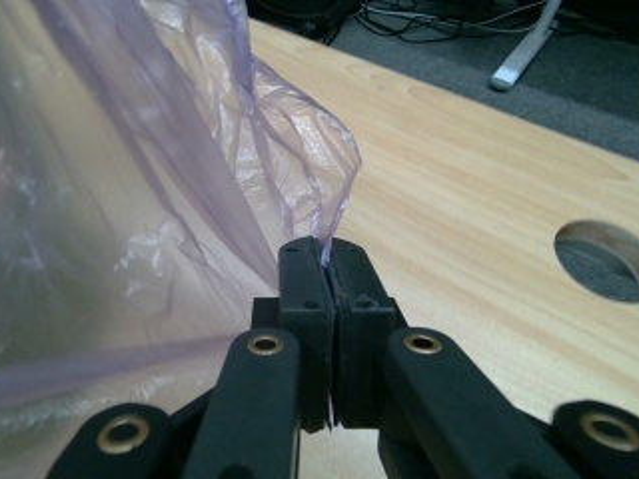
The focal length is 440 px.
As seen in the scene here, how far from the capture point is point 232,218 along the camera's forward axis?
0.599 feet

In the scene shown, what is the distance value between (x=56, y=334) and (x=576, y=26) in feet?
6.456

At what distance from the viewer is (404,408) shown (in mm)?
64

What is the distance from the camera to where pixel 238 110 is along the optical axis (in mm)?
198

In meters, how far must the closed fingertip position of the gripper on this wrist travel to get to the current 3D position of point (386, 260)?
0.107

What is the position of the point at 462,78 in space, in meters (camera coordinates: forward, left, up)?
(1.444, -0.457, 0.519)

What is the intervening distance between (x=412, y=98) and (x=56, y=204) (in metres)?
0.224

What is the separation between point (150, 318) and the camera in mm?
174

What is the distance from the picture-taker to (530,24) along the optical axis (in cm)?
164.4

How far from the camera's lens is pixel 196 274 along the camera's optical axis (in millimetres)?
180

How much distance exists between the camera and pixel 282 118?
0.198 m

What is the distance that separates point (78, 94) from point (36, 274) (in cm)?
9.3

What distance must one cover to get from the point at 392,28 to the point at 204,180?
162.9cm

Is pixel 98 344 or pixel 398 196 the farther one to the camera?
pixel 398 196

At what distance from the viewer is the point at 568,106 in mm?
1387

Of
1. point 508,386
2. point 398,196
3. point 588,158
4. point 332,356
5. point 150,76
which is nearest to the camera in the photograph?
point 332,356

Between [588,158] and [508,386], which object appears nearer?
[508,386]

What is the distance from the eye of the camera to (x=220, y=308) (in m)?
0.176

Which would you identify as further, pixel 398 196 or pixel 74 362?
pixel 398 196

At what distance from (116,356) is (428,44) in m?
1.634

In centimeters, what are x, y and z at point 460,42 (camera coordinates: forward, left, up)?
(157.6, -49.3, 69.4)

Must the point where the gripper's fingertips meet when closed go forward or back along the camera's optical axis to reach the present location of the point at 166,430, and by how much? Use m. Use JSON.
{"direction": "back", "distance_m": 0.059}

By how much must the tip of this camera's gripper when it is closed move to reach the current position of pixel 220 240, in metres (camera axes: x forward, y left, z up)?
(0.070, 0.041, 0.006)

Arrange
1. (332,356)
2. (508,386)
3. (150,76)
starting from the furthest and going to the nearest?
(150,76), (508,386), (332,356)

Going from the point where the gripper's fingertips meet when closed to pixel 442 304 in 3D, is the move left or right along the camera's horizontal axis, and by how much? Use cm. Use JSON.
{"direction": "right", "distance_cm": 5.7}

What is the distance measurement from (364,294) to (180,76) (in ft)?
0.552

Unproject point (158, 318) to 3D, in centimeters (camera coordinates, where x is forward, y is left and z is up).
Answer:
(17.4, 6.7, -3.3)
